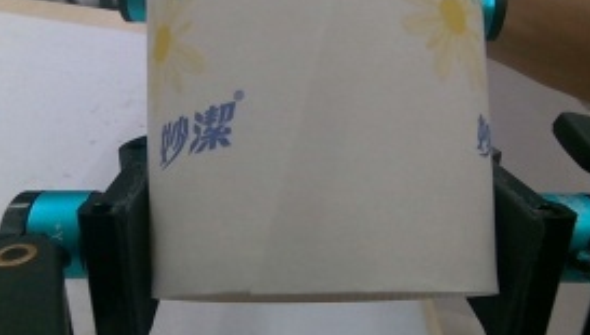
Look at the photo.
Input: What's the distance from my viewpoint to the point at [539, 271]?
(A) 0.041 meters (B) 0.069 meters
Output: B
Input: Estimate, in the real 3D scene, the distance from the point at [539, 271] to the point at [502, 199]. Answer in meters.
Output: 0.012 meters.
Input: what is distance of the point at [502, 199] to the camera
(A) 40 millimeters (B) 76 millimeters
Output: B
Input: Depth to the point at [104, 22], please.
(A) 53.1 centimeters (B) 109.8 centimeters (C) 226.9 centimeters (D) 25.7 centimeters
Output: A
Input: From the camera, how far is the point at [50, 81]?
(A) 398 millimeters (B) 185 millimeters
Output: A
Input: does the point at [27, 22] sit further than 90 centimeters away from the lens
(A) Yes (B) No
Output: B
